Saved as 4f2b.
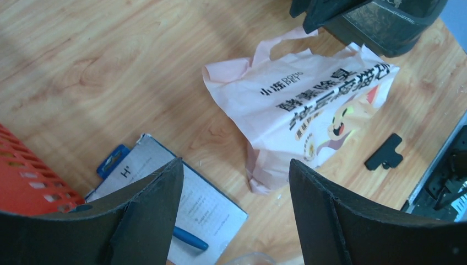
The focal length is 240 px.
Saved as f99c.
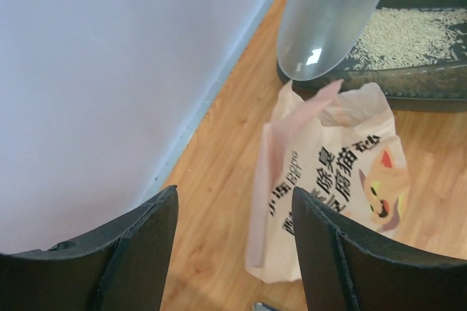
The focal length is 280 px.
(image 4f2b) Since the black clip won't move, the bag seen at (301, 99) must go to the right in the image to meet it.
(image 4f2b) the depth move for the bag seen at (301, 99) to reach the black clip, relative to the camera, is farther
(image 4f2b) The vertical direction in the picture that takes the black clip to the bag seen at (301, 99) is up.
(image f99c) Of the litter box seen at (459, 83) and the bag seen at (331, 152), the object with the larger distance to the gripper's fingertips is the litter box.
